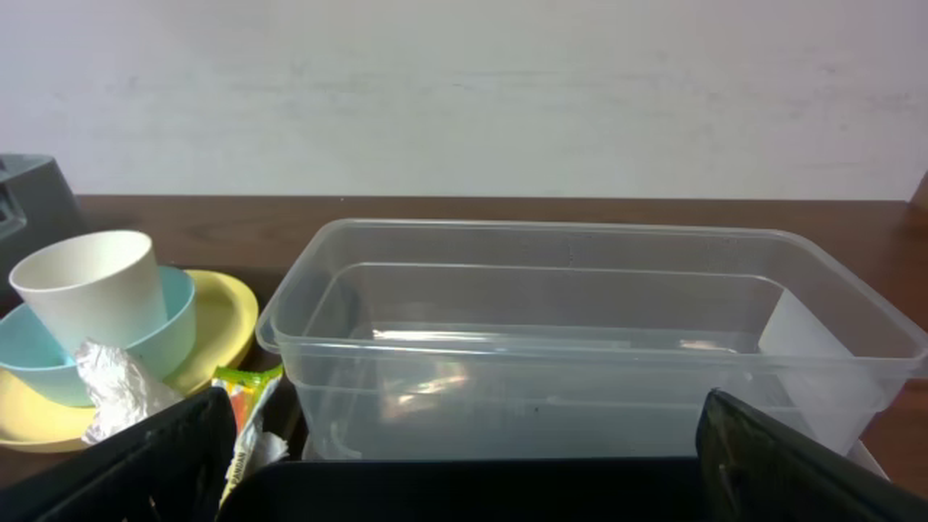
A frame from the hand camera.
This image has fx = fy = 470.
the on-screen vertical direction for getting the plain round white cup at <76, 299> to the yellow plate at <44, 427> is down
From the jaws, the plain round white cup at <76, 299> is off to the left as seen in the photo.
The sideways direction that takes the gripper toward the yellow plate at <44, 427> is left.
In image coordinates, the gripper lies on the following side of the white tissue at <131, 396>: right.
In image terms, the vertical direction the white tissue at <131, 396> must move to reach the plain round white cup at <76, 299> is up.
